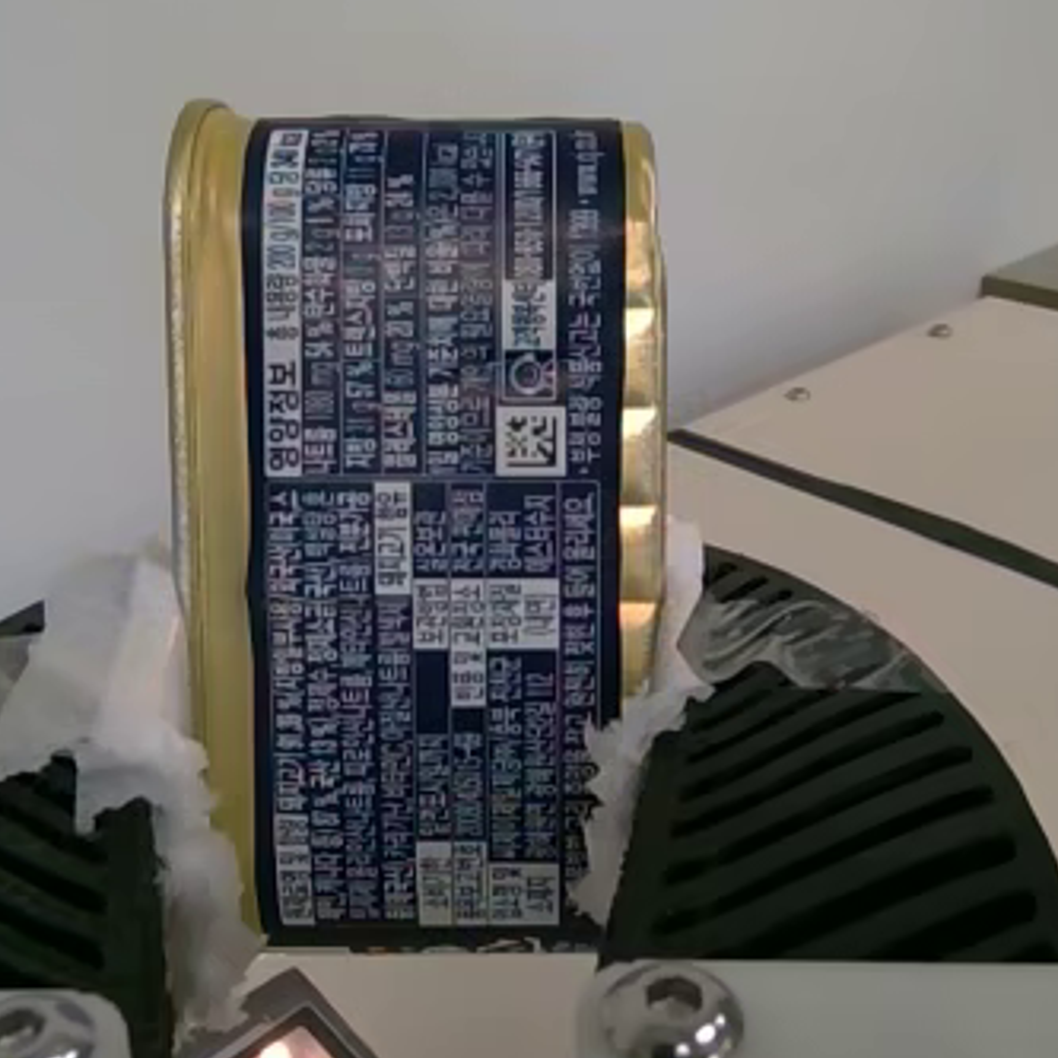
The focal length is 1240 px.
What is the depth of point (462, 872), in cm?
11.7
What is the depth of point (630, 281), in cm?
11.2
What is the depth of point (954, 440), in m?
0.649
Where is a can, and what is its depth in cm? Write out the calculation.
Position in the image: (446, 529)
Edges: (415, 120), (433, 949)
Size in the image = √((433 − 415)² + (949 − 120)²) = 829 px
Actual size ≈ 7.7 cm
Depth = focal length × actual size ÷ size in the image = 1240 × 7.7 ÷ 829 = 11.5 cm
